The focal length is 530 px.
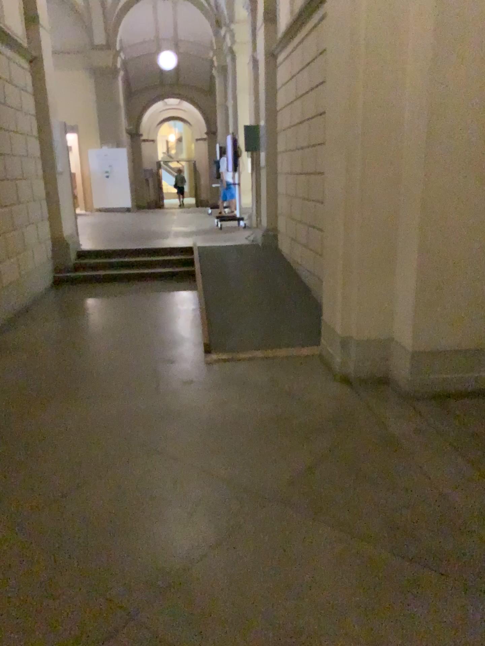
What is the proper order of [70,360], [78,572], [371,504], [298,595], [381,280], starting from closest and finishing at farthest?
[298,595]
[78,572]
[371,504]
[381,280]
[70,360]

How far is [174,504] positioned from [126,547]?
33cm

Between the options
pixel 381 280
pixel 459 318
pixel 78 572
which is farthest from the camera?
pixel 381 280

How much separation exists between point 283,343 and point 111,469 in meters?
2.27

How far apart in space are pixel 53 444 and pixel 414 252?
2483 millimetres

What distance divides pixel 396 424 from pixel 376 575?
1.29 meters

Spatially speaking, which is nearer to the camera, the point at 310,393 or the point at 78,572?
the point at 78,572

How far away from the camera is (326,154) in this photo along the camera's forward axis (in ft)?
12.9

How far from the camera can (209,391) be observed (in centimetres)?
375

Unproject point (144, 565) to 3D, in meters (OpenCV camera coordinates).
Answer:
(-0.38, 0.98, 2.08)

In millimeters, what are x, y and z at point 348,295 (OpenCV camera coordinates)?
(753, -145, 3746)

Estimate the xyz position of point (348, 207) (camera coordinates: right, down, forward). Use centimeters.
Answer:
(73, -74, 362)

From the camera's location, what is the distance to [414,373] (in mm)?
3607

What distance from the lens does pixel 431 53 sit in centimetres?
309

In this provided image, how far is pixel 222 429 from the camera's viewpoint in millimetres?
3182

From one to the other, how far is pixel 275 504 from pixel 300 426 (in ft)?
2.60

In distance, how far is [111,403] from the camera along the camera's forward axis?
3580mm

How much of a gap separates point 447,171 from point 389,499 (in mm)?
1939

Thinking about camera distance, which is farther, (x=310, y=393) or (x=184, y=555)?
(x=310, y=393)

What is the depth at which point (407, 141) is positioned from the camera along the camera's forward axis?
3.30 meters

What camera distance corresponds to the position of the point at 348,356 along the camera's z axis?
3865 mm

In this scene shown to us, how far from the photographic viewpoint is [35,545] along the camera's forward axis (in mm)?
2219

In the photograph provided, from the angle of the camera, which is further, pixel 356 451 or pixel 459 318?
pixel 459 318
